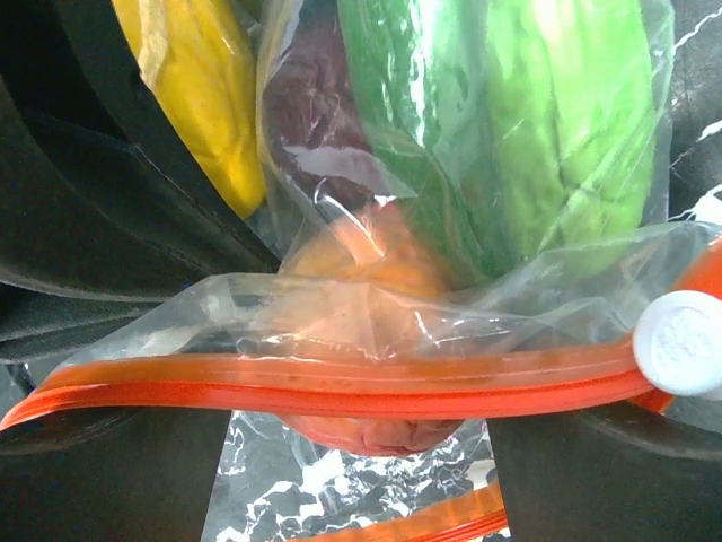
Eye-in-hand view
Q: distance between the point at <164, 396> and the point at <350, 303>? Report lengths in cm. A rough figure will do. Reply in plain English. About 4 cm apart.
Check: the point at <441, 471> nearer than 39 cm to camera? yes
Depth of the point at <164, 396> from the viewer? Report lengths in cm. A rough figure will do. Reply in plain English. Estimated at 9 cm.
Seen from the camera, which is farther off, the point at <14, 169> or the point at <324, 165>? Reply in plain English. The point at <324, 165> is deeper.
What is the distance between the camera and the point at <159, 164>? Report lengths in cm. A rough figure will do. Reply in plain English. It's 11 cm away.
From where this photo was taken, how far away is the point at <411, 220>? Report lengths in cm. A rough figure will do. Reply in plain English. Approximately 11 cm.
